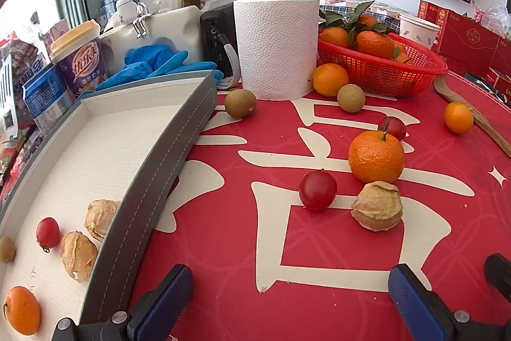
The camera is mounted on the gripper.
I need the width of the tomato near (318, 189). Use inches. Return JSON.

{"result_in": 0.8}

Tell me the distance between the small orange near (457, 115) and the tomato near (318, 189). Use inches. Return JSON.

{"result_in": 6.7}

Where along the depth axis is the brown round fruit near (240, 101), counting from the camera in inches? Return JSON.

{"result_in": 6.9}

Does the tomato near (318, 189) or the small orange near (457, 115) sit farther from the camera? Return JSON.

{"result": "small orange"}

